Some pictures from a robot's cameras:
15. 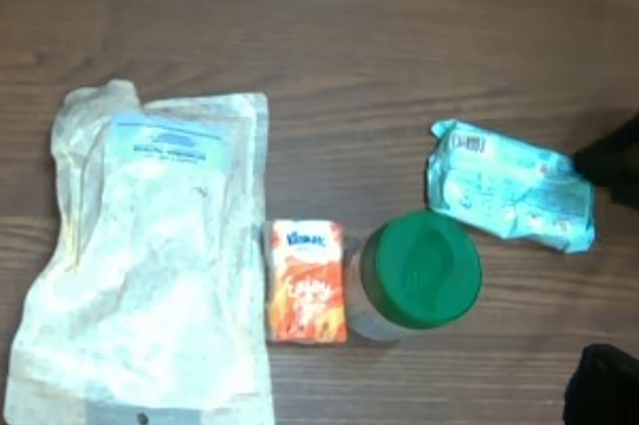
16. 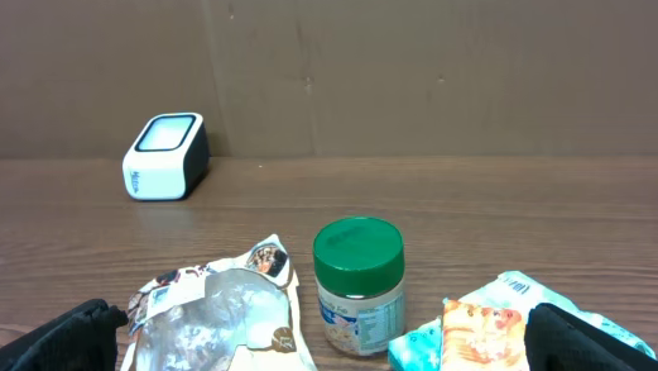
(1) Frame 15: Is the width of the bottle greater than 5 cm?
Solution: Yes.
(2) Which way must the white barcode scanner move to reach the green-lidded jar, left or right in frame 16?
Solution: Right.
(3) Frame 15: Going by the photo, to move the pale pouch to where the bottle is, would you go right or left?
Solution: Right.
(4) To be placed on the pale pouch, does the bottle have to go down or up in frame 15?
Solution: Down.
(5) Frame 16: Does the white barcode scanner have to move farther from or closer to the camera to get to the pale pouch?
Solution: Closer.
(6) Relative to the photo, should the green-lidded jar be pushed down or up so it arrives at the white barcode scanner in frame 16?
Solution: Up.
